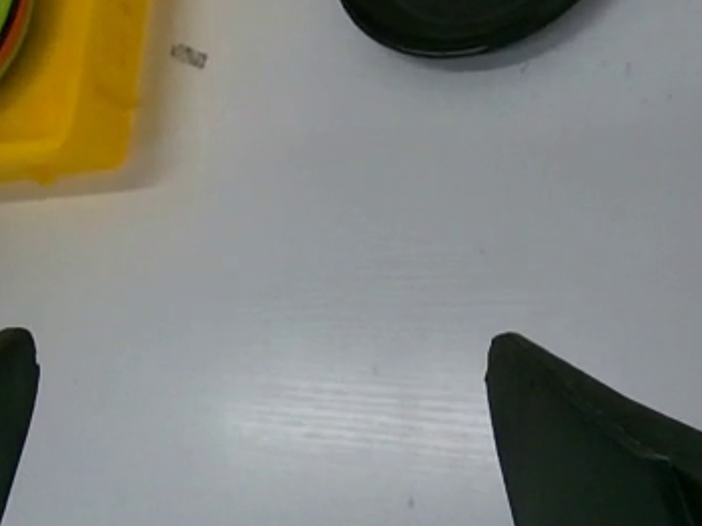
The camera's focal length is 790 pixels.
How far from the camera would you say the spot at pixel 544,500 is? Don't use digits. -> twelve centimetres
How far from the camera would you say the spot at pixel 468,1 is? Don't use digits. -> forty centimetres
How far from the camera would you say the desk at 432,278 is? Don't use digits. -> thirty-seven centimetres
How far from the camera would you say the spot at pixel 616,203 is? Don't use digits. -> thirty-five centimetres
How far from the camera would you say the spot at pixel 494,47 is? Don't use digits. -> thirty-eight centimetres
How far from the camera would you say the spot at pixel 650,320 is? Don't use digits. -> thirty-three centimetres
